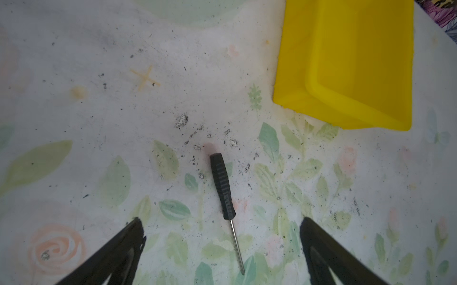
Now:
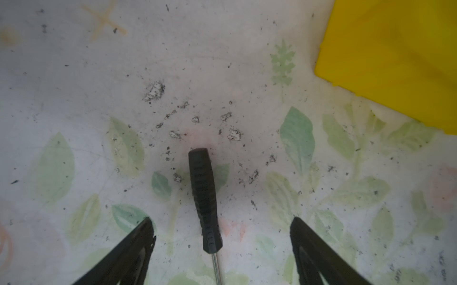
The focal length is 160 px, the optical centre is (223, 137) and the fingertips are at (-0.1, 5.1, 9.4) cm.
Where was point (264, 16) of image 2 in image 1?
[242, 70]
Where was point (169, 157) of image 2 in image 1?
[194, 162]
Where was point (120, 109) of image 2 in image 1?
[160, 134]
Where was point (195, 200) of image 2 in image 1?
[216, 187]
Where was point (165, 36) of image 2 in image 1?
[185, 85]
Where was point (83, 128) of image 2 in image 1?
[136, 150]
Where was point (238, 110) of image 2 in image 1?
[233, 127]
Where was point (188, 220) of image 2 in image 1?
[211, 203]
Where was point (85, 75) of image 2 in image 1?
[135, 114]
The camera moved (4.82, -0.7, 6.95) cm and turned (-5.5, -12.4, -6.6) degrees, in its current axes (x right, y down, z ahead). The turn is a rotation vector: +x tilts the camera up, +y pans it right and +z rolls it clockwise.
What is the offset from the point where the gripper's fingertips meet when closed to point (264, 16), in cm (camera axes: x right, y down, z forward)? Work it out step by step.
Match in image 1: (242, 70)
Lens distortion: small
With the camera's turn undone = (242, 70) rotated by (5.5, 12.4, 6.6) degrees = (290, 52)
Shift in y = 52 - 16 = 36 px
Pixels from centre = 52 - 137 = -85 px
Depth = (focal length · move down - pixels from centre · move ahead) / shift = (160 · (-0.7) - (-85) · 6.95) / 36 = (-112 - (-590.75)) / 36 = 478.75 / 36 = 13.3 cm
Right of the camera ≈ 3.4 cm
Down from the camera ≈ -9.5 cm
From the fingertips = (right, down, depth) - fingertips = (3.4, -9.5, 13.3) - (-0.1, 5.1, 9.4) = (3.5, -14.6, 3.9) cm
Would the fingertips close on that exact spot? no
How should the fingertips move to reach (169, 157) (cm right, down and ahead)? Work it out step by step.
Match in image 1: (194, 162)
Lens distortion: small
With the camera's turn undone = (194, 162) rotated by (5.5, 12.4, 6.6) degrees = (227, 145)
Shift in x = 227 - 169 = 58 px
Pixels from centre = 227 - 223 = 4 px
Depth = (focal length · move right - pixels from centre · move ahead) / shift = (160 · 4.82 - 4 · 6.95) / 58 = (771.2 - 27.8) / 58 = 743.4 / 58 = 12.8 cm
Right of the camera ≈ -4.3 cm
Down from the camera ≈ 1.4 cm
From the fingertips = (right, down, depth) - fingertips = (-4.3, 1.4, 12.8) - (-0.1, 5.1, 9.4) = (-4.2, -3.7, 3.4) cm
Would the fingertips close on that exact spot? no
